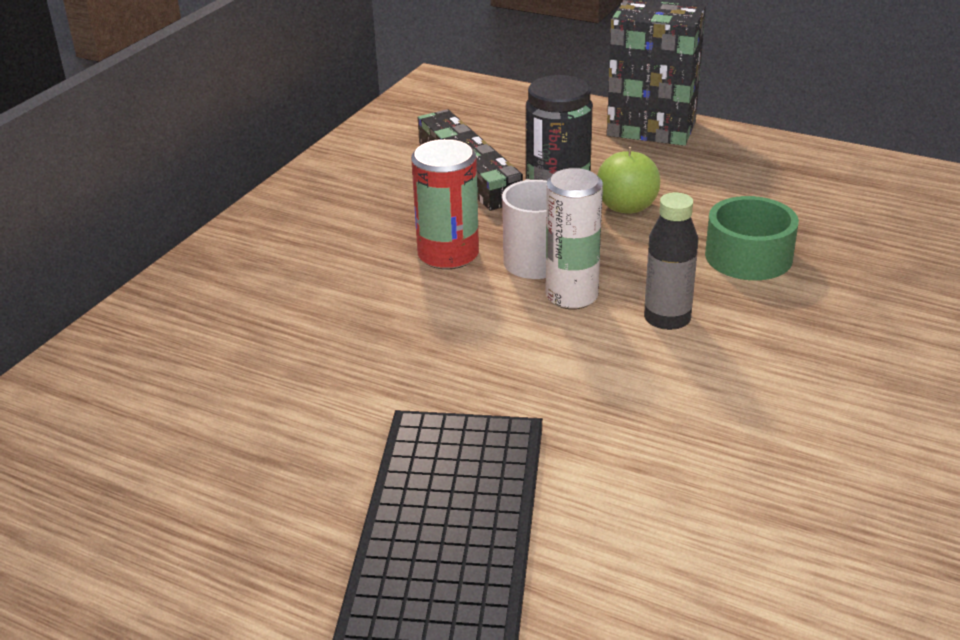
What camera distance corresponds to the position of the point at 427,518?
0.93m

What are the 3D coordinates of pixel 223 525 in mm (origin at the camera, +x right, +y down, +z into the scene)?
(-205, 164, 951)

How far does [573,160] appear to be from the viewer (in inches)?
50.05

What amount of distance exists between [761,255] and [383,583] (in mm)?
547

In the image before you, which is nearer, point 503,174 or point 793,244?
point 793,244

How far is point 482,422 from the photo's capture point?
3.349ft

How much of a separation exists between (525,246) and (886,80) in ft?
7.54

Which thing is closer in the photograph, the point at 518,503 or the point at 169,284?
the point at 518,503

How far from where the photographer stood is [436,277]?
4.069 ft

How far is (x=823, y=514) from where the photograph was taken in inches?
37.17

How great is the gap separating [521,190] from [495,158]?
0.14 meters

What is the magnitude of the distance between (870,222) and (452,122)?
0.50m

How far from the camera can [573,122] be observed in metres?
1.25

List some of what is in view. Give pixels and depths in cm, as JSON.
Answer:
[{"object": "jar", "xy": [558, 126], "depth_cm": 124.5}, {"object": "mug", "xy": [525, 229], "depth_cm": 120.1}]

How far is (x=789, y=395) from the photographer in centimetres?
106.7

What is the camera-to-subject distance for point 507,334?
1.15 metres

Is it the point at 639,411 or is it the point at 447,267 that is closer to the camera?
the point at 639,411

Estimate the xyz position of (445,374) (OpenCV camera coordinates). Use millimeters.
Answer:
(-32, 51, 1105)
